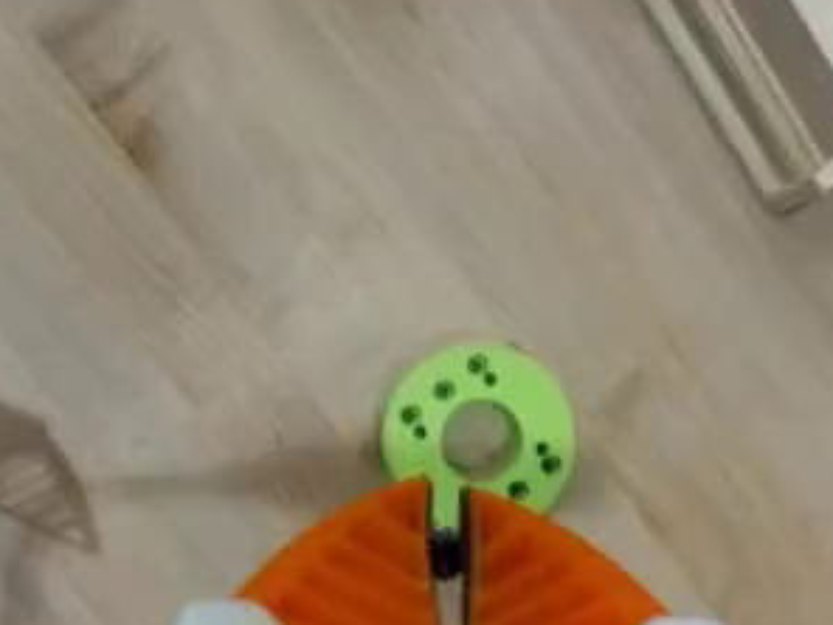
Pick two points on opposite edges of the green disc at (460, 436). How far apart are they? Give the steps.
Physical span ≈ 8.7 cm
Edge pixels: (384, 453), (568, 414)
Span in pixels = sqrt((568 - 384)^2 + (453 - 414)^2) = 188 px
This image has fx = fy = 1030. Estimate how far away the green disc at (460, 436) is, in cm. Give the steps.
Depth = focal length * physical span / span in pixels = 1030 * 8.7 / 188 = 47.7 cm
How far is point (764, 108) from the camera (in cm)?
49.3
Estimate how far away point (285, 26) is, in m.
0.470
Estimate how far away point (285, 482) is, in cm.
47.2
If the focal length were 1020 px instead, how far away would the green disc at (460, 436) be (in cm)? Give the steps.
Depth = focal length * physical span / span in pixels = 1020 * 8.7 / 188 = 47.2 cm
